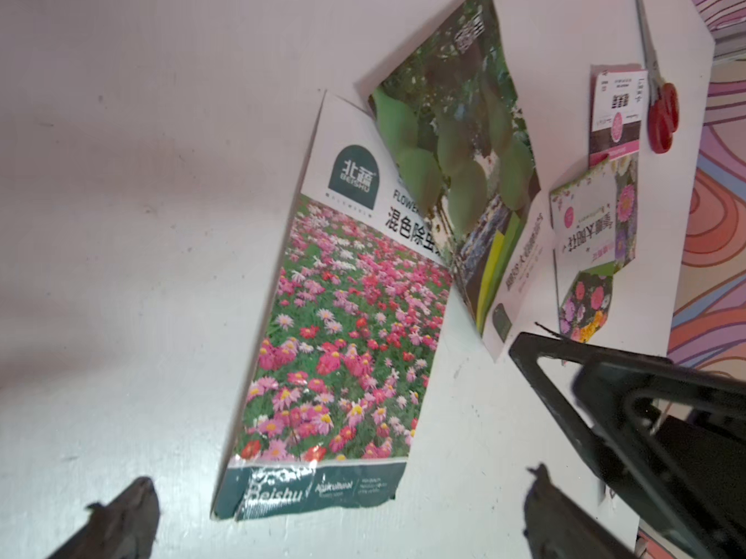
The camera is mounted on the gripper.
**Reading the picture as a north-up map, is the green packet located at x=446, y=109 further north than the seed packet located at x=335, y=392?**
yes

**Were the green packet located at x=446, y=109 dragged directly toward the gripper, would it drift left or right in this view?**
left

